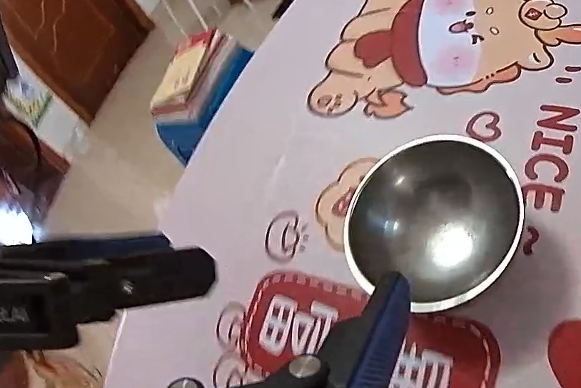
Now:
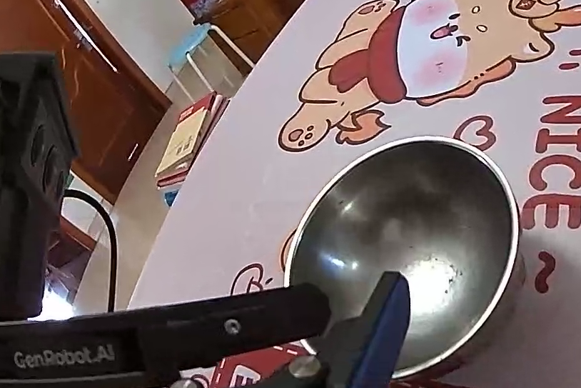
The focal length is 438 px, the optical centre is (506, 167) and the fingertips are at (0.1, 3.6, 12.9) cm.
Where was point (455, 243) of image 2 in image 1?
[473, 218]
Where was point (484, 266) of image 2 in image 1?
[494, 237]
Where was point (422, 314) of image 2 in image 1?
[445, 266]
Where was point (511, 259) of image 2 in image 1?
[516, 240]
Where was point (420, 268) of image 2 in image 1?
[446, 233]
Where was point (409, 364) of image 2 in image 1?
[432, 299]
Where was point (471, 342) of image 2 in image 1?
[479, 294]
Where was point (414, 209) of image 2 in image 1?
[445, 189]
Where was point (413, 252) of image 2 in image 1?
[441, 222]
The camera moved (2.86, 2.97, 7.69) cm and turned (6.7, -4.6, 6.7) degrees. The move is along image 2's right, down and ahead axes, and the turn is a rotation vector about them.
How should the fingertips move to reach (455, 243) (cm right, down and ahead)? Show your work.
Match in image 1: (473, 218)
Lens distortion: small
With the camera's turn undone = (473, 218) rotated by (-6.7, 4.6, -6.7) degrees = (517, 272)
Parallax in x = 517 − 455 = 62 px
Pixels from centre = 517 − 506 = 11 px
Depth = (focal length × move right − pixels from centre × move ahead) ÷ parallax = (438 × 2.86 − 11 × 7.69) ÷ 62 = (1252.68 − 84.59) ÷ 62 = 1168.09 ÷ 62 = 18.8 cm
Right of the camera = (x − centre x) × depth ÷ focal length = (455 − 506) × 18.8 ÷ 438 = -2.2 cm
Down from the camera = (y − centre y) × depth ÷ focal length = (243 − 167) × 18.8 ÷ 438 = 3.3 cm
Offset = (right, down, depth) − fingertips = (-2.2, 3.3, 18.8) − (0.1, 3.6, 12.9) = (-2.3, -0.3, 5.9) cm
Between the fingers? no
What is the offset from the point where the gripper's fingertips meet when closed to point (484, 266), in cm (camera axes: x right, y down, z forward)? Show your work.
Match in image 1: (494, 237)
Lens distortion: small
With the camera's turn undone = (494, 237) rotated by (-6.7, 4.6, -6.7) degrees = (541, 290)
Parallax in x = 541 − 484 = 57 px
Pixels from centre = 541 − 506 = 35 px
Depth = (focal length × move right − pixels from centre × move ahead) ÷ parallax = (438 × 2.86 − 35 × 7.69) ÷ 57 = (1252.68 − 269.15) ÷ 57 = 983.53 ÷ 57 = 17.3 cm
Right of the camera = (x − centre x) × depth ÷ focal length = (484 − 506) × 17.3 ÷ 438 = -0.9 cm
Down from the camera = (y − centre y) × depth ÷ focal length = (266 − 167) × 17.3 ÷ 438 = 3.9 cm
Offset = (right, down, depth) − fingertips = (-0.9, 3.9, 17.3) − (0.1, 3.6, 12.9) = (-1.0, 0.3, 4.4) cm
Between the fingers? no
